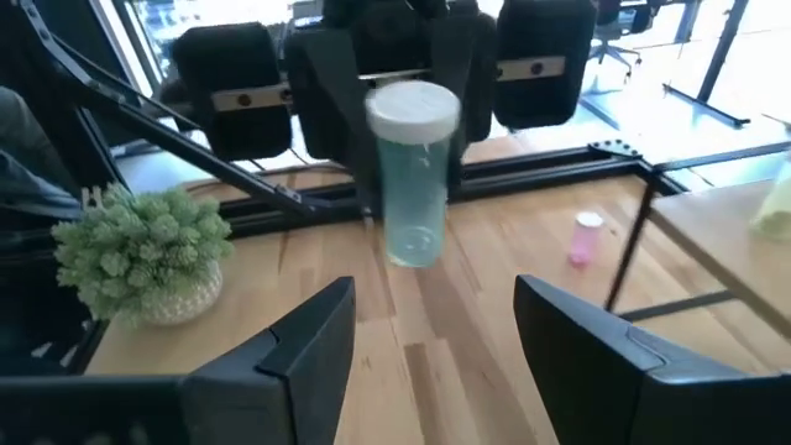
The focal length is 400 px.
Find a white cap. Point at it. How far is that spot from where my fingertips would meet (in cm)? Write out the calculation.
Where the fingertips would meet: at (443, 291), depth ~ 10.9 cm
White cap: at (413, 106), depth ~ 11.1 cm
Ahead = object depth - fingertip depth = 11.1 - 10.9 = 0.2 cm
Right of the fingertips ~ -0.8 cm
Down from the fingertips ~ -5.1 cm
Total distance = sqrt(ahead**2 + right**2 + down**2) = sqrt(0.2**2 + (-0.8)**2 + (-5.1)**2) = 5.2 cm
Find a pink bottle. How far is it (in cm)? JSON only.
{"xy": [588, 224], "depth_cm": 43.0}
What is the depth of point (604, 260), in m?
0.470
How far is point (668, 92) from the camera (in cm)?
294.9
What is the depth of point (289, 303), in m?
0.447
